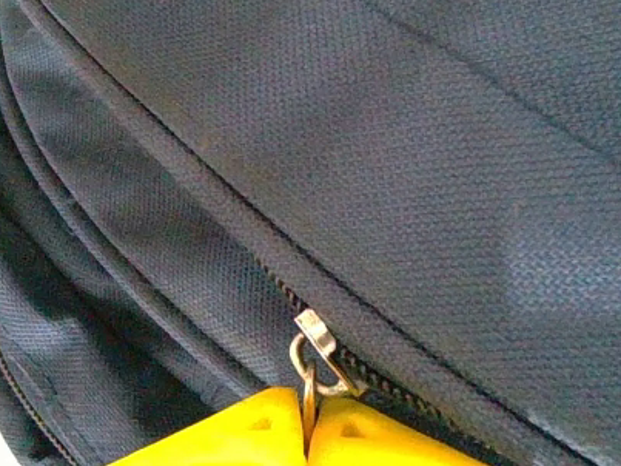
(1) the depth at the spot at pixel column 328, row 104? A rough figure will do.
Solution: Around 9 cm.
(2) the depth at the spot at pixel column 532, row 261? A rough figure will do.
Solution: Around 8 cm.
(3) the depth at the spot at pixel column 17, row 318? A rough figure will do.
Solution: Around 13 cm.
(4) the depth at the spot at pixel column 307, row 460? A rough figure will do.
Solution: Around 7 cm.
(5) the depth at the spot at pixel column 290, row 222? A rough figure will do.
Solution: Around 9 cm.
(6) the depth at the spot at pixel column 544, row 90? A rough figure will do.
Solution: Around 8 cm.
